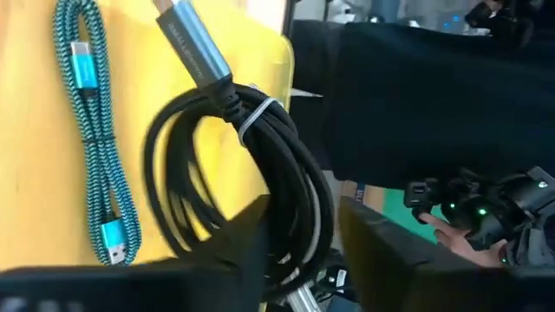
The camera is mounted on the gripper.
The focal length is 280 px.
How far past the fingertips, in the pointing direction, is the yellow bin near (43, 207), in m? ~0.044 metres.
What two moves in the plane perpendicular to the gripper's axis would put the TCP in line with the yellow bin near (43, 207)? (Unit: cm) 14.6 centimetres to the left and 2.6 centimetres down.
